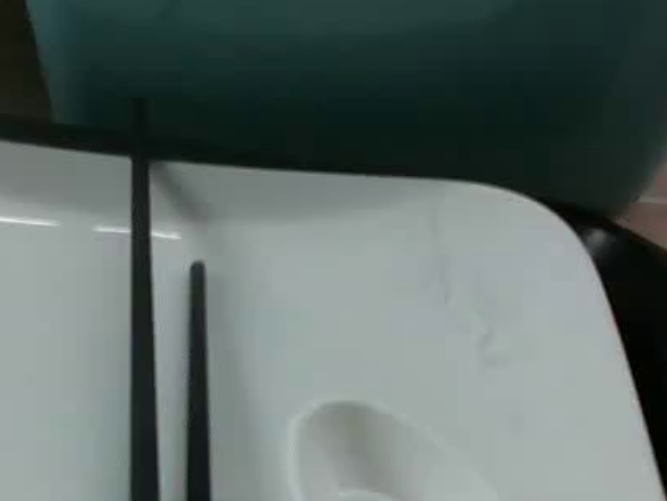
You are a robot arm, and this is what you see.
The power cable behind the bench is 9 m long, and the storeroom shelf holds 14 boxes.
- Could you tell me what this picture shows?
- It shows a close-up of a glossy white surface with a rounded corner and an oval hollow, two thin dark sticks at the left, and a dark teal object behind it.
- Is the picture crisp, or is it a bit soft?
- It's rather soft and blurry, with little fine detail.
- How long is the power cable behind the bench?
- The power cable is 9 m long.
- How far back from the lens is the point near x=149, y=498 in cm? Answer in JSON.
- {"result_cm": 30.1}
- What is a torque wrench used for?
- It tightens bolts or nuts to a specific torque.
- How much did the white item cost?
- Can't tell from the photo.
